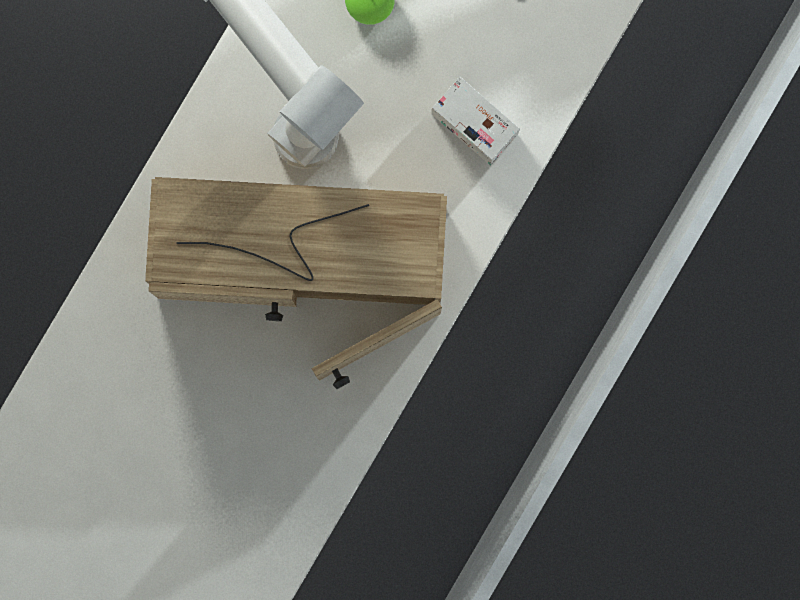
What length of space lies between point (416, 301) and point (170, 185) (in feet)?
1.440

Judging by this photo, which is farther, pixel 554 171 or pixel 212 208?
pixel 554 171

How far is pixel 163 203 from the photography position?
456.9 centimetres

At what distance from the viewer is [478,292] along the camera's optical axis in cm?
548.8

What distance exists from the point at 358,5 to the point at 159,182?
427 millimetres

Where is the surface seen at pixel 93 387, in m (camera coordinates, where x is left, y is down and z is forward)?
(0.472, 0.135, 4.743)

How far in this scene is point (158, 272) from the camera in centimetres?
456.3

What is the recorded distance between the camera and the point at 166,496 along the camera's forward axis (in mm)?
4732

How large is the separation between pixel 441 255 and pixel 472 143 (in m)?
0.217

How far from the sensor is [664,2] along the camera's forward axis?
551.9 cm

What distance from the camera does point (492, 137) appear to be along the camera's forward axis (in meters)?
4.685

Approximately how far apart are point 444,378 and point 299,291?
78.8cm

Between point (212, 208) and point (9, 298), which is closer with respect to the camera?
point (212, 208)

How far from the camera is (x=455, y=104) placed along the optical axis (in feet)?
15.380

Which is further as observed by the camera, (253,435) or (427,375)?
(427,375)

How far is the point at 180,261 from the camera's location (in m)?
4.564

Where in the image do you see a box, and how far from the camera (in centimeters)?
[475,120], 468.6 centimeters

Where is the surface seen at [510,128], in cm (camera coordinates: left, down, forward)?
(-16.8, -26.1, 468.6)
